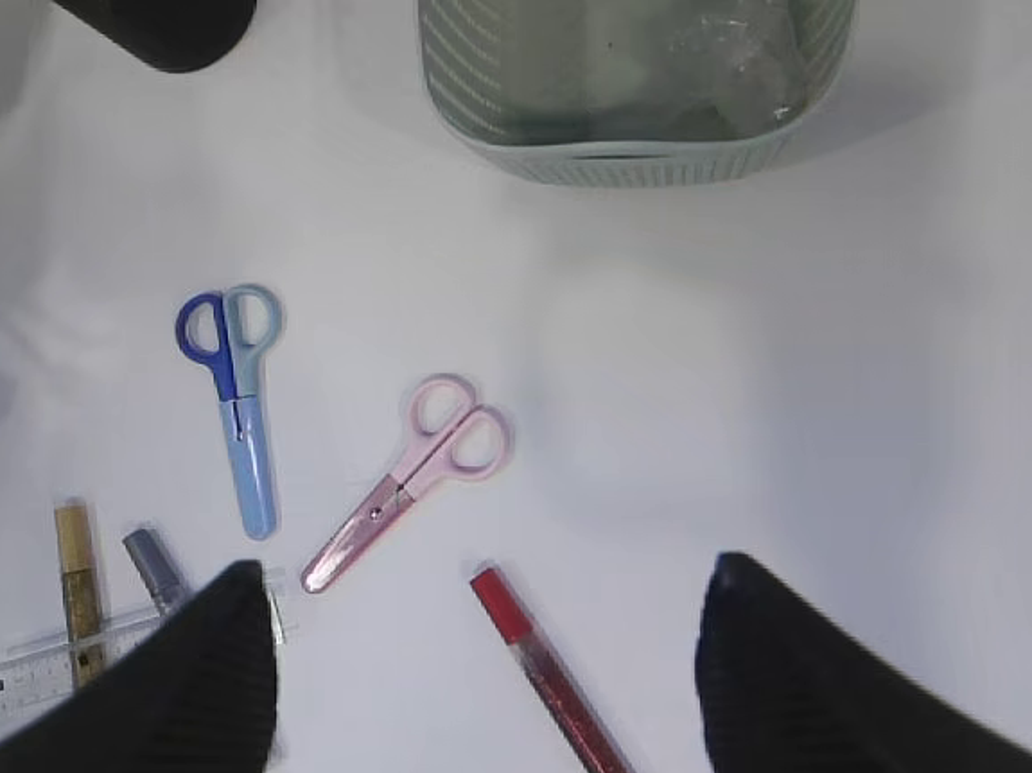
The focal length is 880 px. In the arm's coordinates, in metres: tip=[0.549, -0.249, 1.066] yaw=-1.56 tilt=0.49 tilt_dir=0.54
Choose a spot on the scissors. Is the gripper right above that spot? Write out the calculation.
Scissors: pixel (406, 486)
Where the gripper would land: (629, 446)
Offset right in the image ~ -0.101 m
Offset up in the image ~ -0.020 m
Image right, in the arm's axes = (cos(yaw), sin(yaw)) = (cos(-1.56), sin(-1.56)) = (0.011, -1.000)
Image up, in the arm's axes = (-sin(yaw), cos(yaw)) = (1.000, 0.011)
Move = offset right * image right + offset up * image up = -0.101 * (0.011, -1.000) + (-0.020) * (1.000, 0.011) = (-0.021, 0.101) m
New position = tip + move = (0.549, -0.249) + (-0.021, 0.101) = (0.528, -0.148) m
Distance to move = sqrt((-0.021)**2 + 0.101**2) = 0.103 m
Lined up (within 0.02 m)? 0.103 >= 0.02, so no
